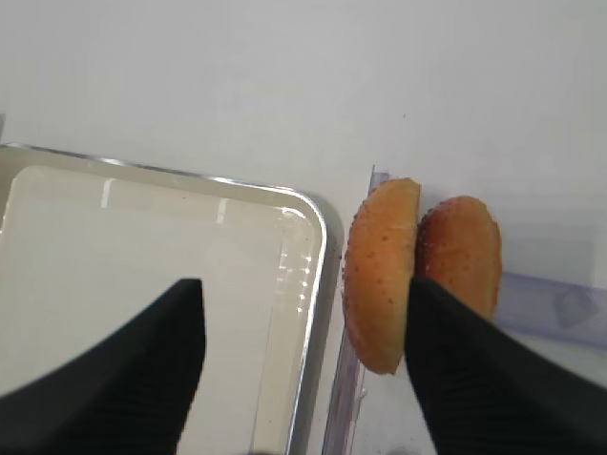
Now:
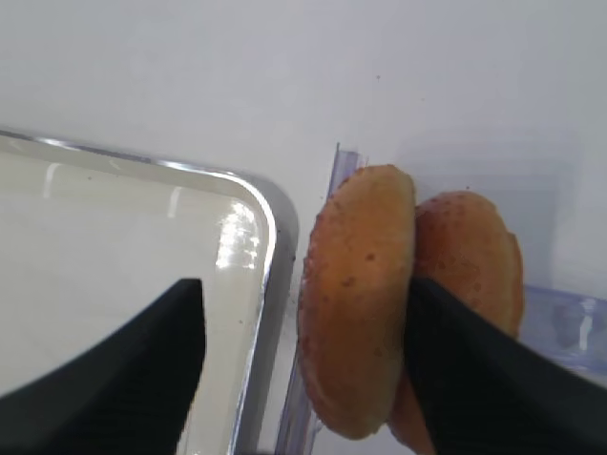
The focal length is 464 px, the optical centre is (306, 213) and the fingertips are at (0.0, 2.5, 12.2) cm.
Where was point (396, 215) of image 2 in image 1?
[404, 209]
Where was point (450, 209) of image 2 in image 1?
[451, 207]
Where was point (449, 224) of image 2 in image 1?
[449, 217]
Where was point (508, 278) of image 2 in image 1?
[489, 249]
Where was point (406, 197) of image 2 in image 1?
[412, 198]
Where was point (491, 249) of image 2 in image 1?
[478, 231]
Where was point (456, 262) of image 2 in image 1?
[454, 243]
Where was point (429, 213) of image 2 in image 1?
[437, 211]
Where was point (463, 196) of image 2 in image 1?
[461, 199]
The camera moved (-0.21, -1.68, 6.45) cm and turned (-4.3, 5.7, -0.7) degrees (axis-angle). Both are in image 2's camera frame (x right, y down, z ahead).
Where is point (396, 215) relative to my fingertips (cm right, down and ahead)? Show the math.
In image 1: (404, 209)
Lens distortion: small
Without the rotation = (404, 209) rotated by (4.3, -5.7, 0.7) degrees = (357, 175)
Parallax in y = 175 - 215 = -40 px
Pixels from centre = 175 - 213 = -38 px
Depth = (focal length * move down - pixels from centre * move ahead) / parallax = (464 * (-1.68) - (-38) * 6.45) / (-40) = (-779.52 - (-245.1)) / (-40) = -534.42 / (-40) = 13.4 cm
Right of the camera = (x - centre x) * depth / focal length = (396 - 306) * 13.4 / 464 = 2.6 cm
Down from the camera = (y - centre y) * depth / focal length = (215 - 213) * 13.4 / 464 = 0.1 cm
Offset = (right, down, depth) - fingertips = (2.6, 0.1, 13.4) - (0.0, 2.5, 12.2) = (2.6, -2.4, 1.2) cm
Between the fingers? no
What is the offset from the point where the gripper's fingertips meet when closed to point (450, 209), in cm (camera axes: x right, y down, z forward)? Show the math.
In image 1: (451, 207)
Lens distortion: small
Without the rotation = (451, 207) rotated by (4.3, -5.7, 0.7) degrees = (402, 174)
Parallax in x = 402 - 450 = -48 px
Pixels from centre = 402 - 306 = 96 px
Depth = (focal length * move right - pixels from centre * move ahead) / parallax = (464 * (-0.21) - 96 * 6.45) / (-48) = (-97.44 - 619.2) / (-48) = -716.64 / (-48) = 14.9 cm
Right of the camera = (x - centre x) * depth / focal length = (450 - 306) * 14.9 / 464 = 4.6 cm
Down from the camera = (y - centre y) * depth / focal length = (209 - 213) * 14.9 / 464 = -0.1 cm
Offset = (right, down, depth) - fingertips = (4.6, -0.1, 14.9) - (0.0, 2.5, 12.2) = (4.6, -2.6, 2.7) cm
Between the fingers? no
